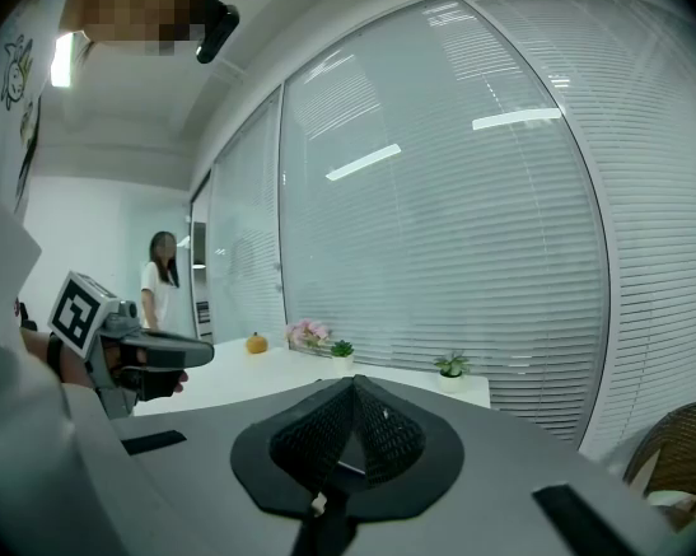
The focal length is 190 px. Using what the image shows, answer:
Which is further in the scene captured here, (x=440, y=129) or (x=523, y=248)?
(x=440, y=129)

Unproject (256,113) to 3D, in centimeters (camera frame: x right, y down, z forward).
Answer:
(-67.4, -121.3, 109.3)

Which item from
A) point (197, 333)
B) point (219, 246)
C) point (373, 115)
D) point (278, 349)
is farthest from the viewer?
point (197, 333)

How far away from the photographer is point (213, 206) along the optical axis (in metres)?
1.509

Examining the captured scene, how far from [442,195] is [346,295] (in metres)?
0.411

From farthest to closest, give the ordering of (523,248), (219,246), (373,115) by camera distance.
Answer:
(219,246) > (373,115) > (523,248)

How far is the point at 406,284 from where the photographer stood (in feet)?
1.674

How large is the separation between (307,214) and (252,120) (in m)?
1.178

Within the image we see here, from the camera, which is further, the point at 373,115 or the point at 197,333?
the point at 197,333

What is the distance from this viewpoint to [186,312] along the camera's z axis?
204.0cm

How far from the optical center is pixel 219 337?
1.407 metres

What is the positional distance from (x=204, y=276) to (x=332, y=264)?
2518 millimetres

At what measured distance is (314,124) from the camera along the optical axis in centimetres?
72.7

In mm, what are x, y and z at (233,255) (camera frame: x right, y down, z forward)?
(-759, -155, 1165)

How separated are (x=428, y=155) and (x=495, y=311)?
444mm

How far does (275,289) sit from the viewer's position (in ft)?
2.818

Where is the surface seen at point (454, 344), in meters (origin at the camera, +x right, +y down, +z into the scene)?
(0.270, 0.166, 0.432)

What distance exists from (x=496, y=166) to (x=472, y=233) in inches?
7.36

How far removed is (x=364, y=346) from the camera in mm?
588

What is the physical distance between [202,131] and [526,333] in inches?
156.88

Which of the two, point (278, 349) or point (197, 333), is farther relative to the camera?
point (197, 333)

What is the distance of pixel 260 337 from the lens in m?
0.798

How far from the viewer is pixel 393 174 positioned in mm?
526
